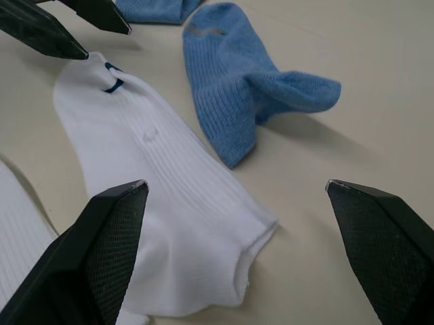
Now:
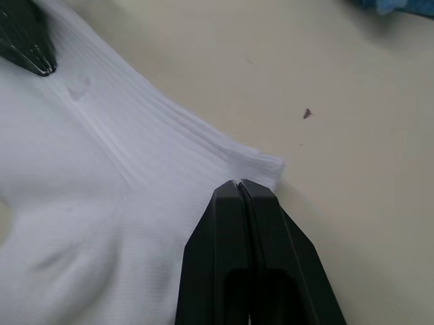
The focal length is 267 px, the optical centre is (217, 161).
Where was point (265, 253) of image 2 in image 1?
on the gripper
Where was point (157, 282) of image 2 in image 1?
out of view
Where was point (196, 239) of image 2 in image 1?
on the gripper
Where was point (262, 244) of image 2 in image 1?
on the gripper
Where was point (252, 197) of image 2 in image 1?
on the gripper
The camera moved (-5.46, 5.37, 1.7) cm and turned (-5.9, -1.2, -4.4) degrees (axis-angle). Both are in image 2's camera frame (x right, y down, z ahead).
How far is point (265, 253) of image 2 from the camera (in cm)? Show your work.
Match in image 1: it moves with the camera, so can't triangulate
Depth ~ 6.0 cm
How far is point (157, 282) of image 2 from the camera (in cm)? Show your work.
Match in image 1: out of view, so can't triangulate
Depth ~ 8.0 cm
